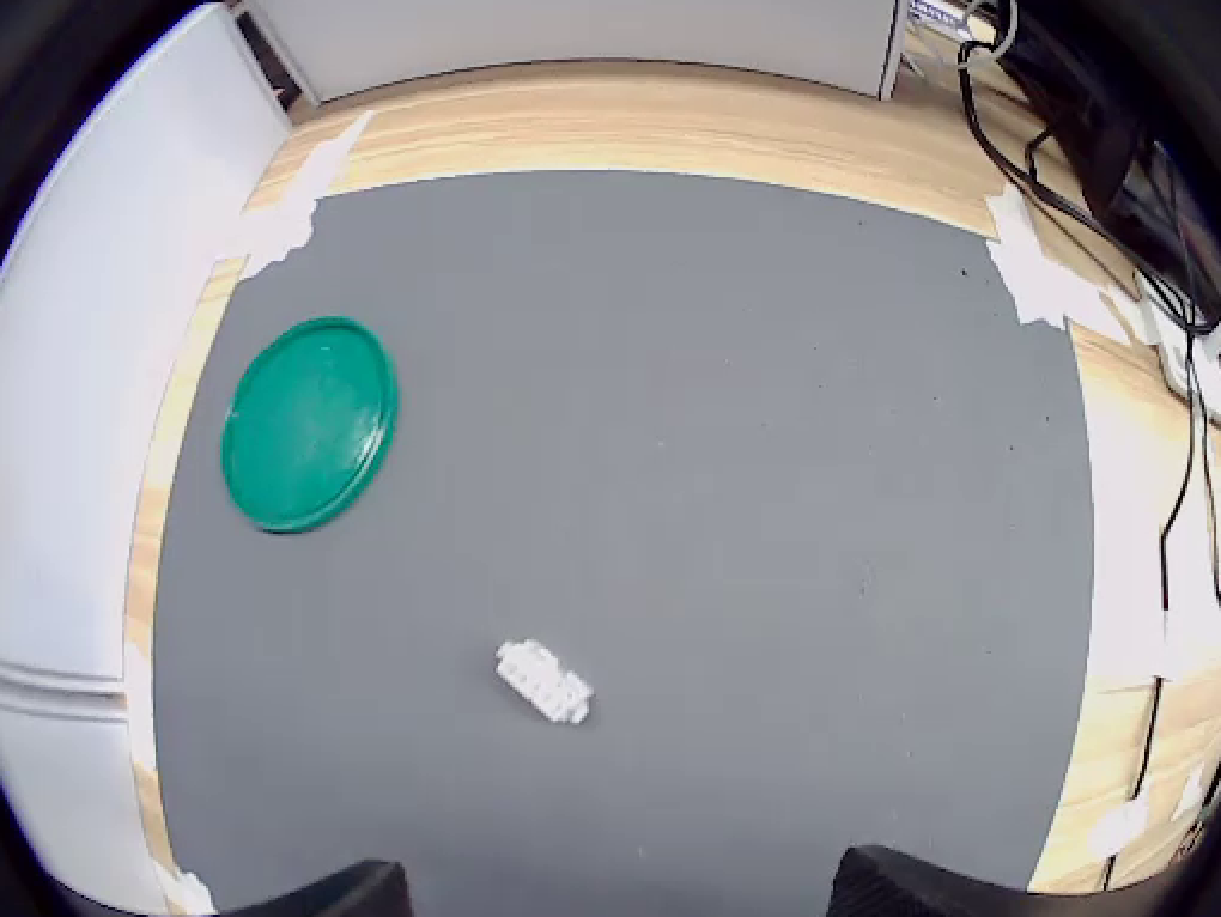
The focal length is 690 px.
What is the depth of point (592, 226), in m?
0.239
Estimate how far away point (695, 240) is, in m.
0.233
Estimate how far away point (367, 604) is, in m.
0.219
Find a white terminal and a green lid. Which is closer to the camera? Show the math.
White terminal: pixel (556, 693), depth ≈ 18.7 cm
Green lid: pixel (312, 413), depth ≈ 23.3 cm
Compare the depths: 18.7 < 23.3
Answer: white terminal
